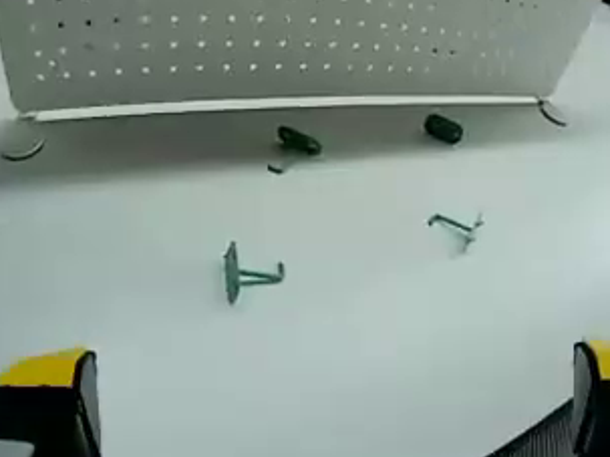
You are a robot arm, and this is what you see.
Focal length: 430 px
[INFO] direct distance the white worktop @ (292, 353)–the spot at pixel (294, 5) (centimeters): 28.9
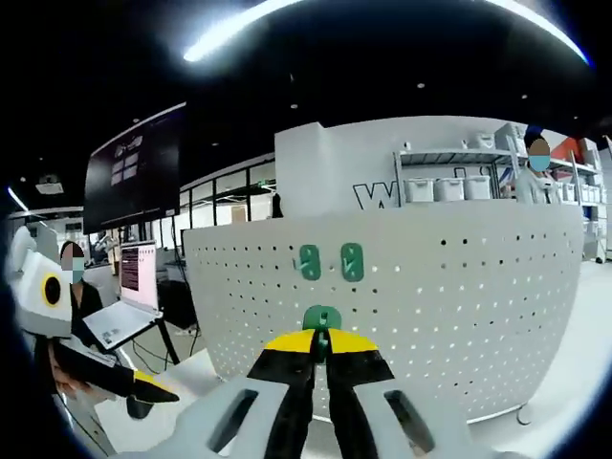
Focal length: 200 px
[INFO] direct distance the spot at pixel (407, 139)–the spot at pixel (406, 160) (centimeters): 50.0
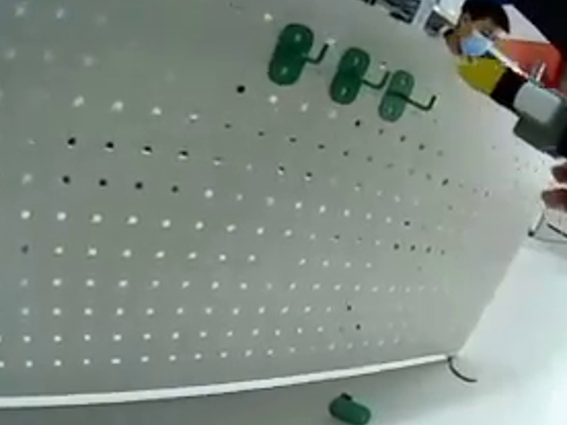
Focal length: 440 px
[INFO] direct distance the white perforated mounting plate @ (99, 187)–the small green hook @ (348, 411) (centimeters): 32.1
